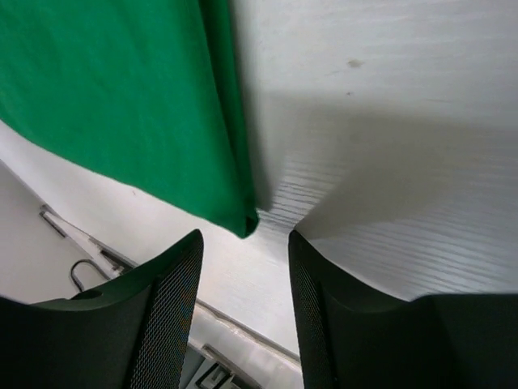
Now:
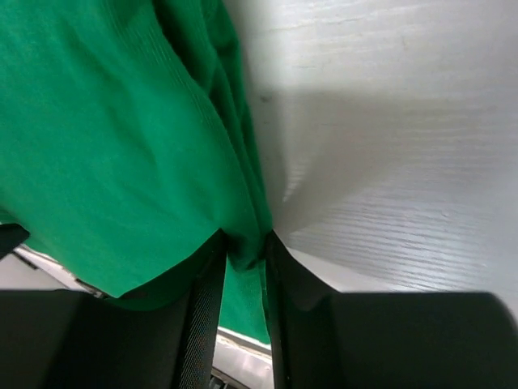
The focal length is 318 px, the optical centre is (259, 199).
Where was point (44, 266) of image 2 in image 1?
[71, 234]
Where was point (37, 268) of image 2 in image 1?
[66, 236]
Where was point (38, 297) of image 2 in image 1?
on the gripper
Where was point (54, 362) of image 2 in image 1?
on the gripper
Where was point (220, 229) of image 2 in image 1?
moved
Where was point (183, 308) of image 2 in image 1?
on the gripper
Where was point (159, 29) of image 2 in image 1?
out of view
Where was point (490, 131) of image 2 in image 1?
out of view
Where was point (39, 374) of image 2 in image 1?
on the gripper
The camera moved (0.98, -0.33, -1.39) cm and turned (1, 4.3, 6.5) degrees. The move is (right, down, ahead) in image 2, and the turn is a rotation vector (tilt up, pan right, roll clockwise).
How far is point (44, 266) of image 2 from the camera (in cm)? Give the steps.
Match in image 1: (71, 234)
Lens distortion: small
Corrected for the turn = (71, 234) rotated by (-1, -4.3, -6.5) degrees = (43, 265)
Disparity in x = 43 - 44 = -1 px, too small to triangulate
Estimated depth ≈ 64.6 cm
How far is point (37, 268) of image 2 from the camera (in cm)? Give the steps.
Match in image 1: (66, 236)
Lens distortion: small
Corrected for the turn = (66, 236) rotated by (-1, -4.3, -6.5) degrees = (37, 268)
Disparity in x = 37 - 37 = 0 px, too small to triangulate
Estimated depth ≈ 75.4 cm
